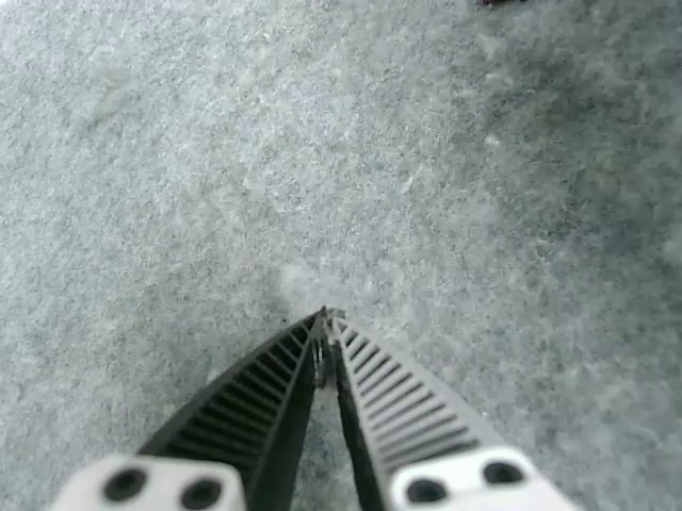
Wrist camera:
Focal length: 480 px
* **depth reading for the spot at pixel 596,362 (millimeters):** 139
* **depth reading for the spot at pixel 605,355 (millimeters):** 139
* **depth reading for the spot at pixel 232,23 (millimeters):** 244
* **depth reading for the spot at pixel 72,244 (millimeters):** 240
